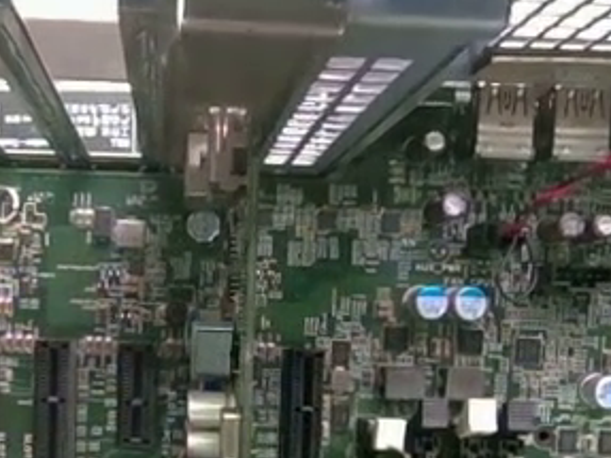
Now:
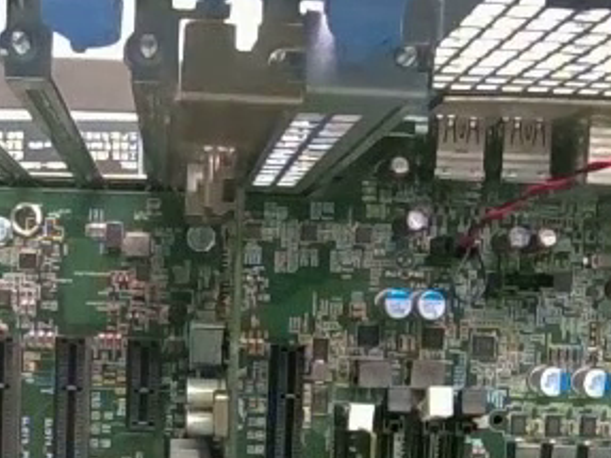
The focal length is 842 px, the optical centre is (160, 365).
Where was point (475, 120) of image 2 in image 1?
[523, 88]
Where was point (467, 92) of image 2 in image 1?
[519, 51]
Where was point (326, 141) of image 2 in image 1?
[360, 101]
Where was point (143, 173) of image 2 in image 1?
[137, 151]
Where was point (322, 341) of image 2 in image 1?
[343, 346]
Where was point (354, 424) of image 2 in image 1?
[382, 443]
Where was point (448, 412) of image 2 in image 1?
[490, 428]
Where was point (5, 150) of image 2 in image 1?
out of view
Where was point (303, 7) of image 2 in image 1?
out of view
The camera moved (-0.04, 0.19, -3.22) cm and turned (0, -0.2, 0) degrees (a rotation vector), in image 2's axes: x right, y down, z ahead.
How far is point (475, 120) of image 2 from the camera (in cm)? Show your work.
Match in image 1: (523, 88)
Lens distortion: small
With the camera's turn undone = (523, 88) rotated by (0, 0.2, 0) degrees = (526, 88)
Parallax in x = 526 - 475 = 51 px
Pixels from centre = 526 - 160 = 366 px
Depth = (focal length × move right - pixels from centre × move ahead) / parallax = (842 × (-0.04) - 366 × (-3.22)) / 51 = (-33.68 - (-1178.52)) / 51 = 1144.84 / 51 = 22.4 cm
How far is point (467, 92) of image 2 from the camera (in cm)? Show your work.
Match in image 1: (519, 51)
Lens distortion: small
With the camera's turn undone = (519, 51) rotated by (0, 0.2, 0) degrees = (522, 51)
Parallax in x = 522 - 467 = 55 px
Pixels from centre = 522 - 160 = 362 px
Depth = (focal length × move right - pixels from centre × move ahead) / parallax = (842 × (-0.04) - 362 × (-3.22)) / 55 = (-33.68 - (-1165.64)) / 55 = 1131.96 / 55 = 20.6 cm
